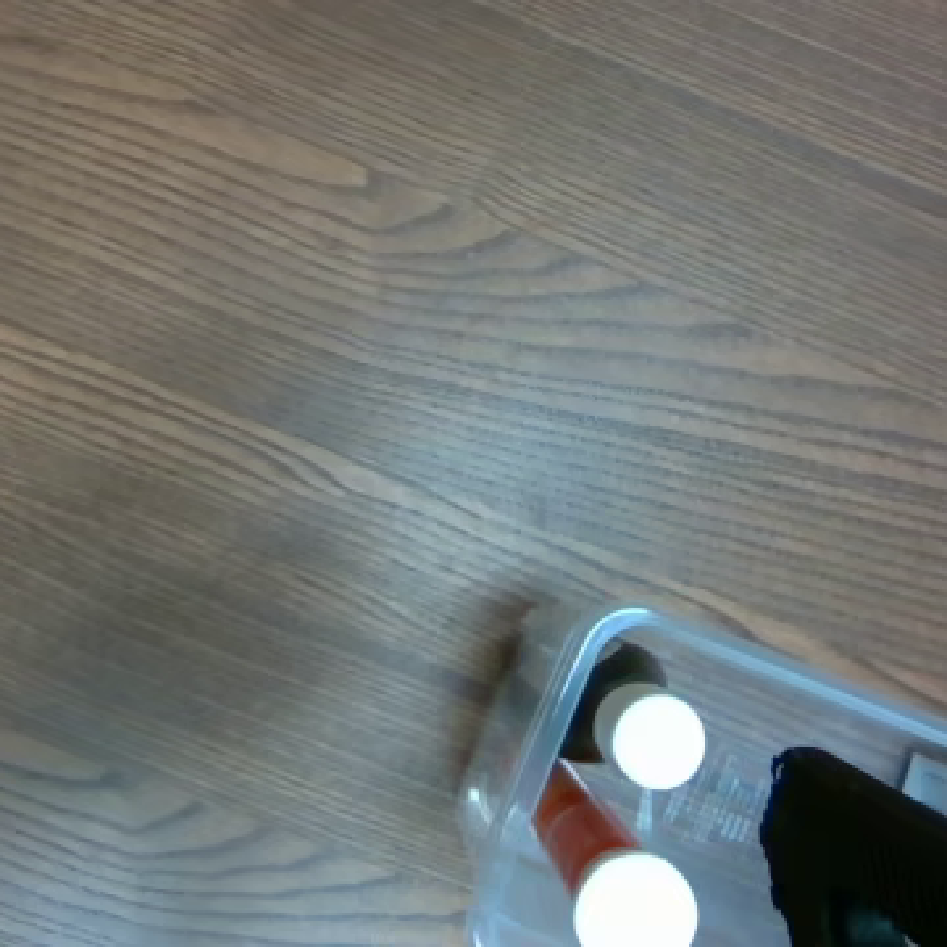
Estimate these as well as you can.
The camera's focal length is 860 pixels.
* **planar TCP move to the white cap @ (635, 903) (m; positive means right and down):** (0.079, 0.140)
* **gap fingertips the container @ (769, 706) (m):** 0.351
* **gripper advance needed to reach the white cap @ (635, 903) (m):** 0.090
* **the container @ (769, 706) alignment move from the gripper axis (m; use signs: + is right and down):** (0.186, 0.190)
